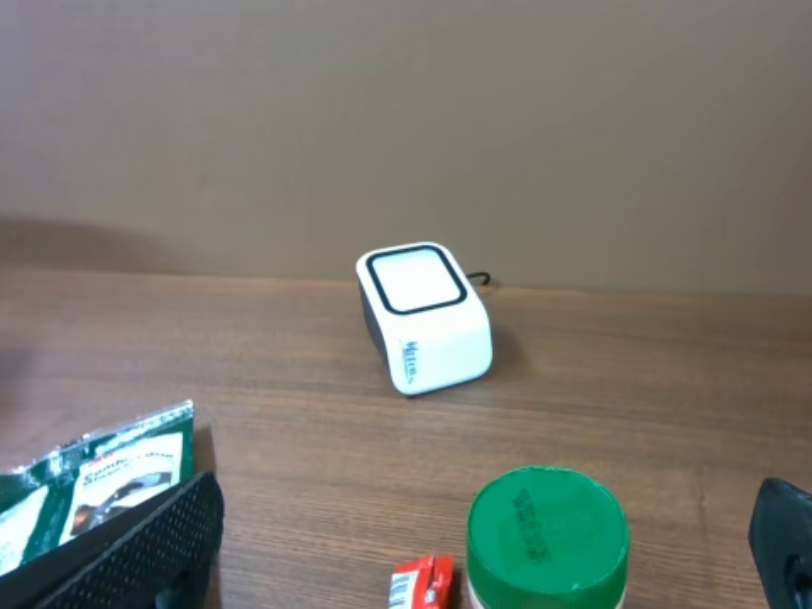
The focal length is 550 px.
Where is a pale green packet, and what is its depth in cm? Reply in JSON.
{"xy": [36, 504], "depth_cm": 32.9}
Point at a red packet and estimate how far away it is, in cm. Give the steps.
Pixel: (422, 576)
Edge pixels: (391, 581), (450, 581)
Size in pixels = 450 - 391 = 59 px
Real size ≈ 3.1 cm
Depth = focal length · real size / size in pixels = 550 · 3.1 / 59 = 28.9 cm
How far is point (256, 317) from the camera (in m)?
0.585
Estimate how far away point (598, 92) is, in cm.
53.3
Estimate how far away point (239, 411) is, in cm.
43.4
